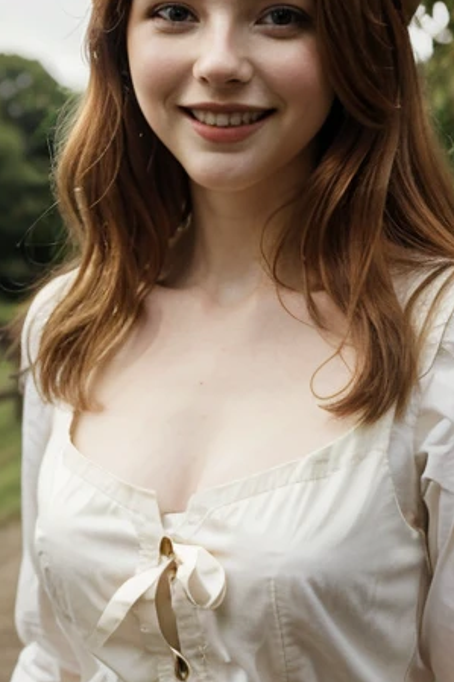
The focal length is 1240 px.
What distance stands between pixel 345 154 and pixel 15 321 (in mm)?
630

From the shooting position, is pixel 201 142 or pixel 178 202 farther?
pixel 178 202

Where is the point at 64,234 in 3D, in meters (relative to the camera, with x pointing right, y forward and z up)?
(-0.31, 2.41, 0.21)

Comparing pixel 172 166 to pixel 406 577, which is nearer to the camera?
pixel 406 577

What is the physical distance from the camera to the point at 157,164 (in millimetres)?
1728

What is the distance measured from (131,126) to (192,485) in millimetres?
538

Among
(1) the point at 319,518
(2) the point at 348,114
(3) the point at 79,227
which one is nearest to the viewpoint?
(1) the point at 319,518

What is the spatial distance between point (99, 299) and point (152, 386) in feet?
0.62

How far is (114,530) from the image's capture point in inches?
54.4

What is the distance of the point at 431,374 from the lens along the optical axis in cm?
129

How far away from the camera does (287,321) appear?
4.85 feet

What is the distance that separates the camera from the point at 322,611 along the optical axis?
1.26m

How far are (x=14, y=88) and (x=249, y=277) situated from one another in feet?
57.7

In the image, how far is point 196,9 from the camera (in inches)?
54.0

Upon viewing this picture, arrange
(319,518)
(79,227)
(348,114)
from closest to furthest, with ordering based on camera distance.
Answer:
(319,518)
(348,114)
(79,227)

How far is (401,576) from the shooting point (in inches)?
51.0

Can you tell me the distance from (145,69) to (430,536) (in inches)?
24.1

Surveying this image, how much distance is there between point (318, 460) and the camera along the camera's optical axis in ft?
4.27

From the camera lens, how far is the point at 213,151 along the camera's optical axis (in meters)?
1.40

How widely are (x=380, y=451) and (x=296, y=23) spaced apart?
0.48 m

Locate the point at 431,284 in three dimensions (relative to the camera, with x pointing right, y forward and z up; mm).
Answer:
(224, 1357, 61)

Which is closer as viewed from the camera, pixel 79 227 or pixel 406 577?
pixel 406 577

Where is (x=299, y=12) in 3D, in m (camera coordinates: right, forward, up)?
(0.08, 1.35, 0.36)
